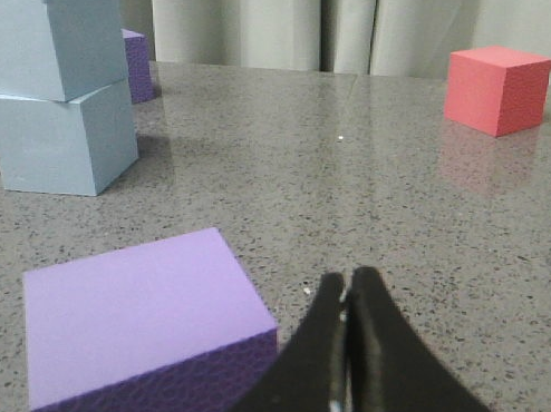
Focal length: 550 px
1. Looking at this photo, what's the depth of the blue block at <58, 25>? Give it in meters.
0.304 meters or so.
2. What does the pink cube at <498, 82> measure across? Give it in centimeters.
Something like 8.3 centimeters.
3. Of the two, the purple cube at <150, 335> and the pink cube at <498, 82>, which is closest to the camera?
The purple cube sits closer.
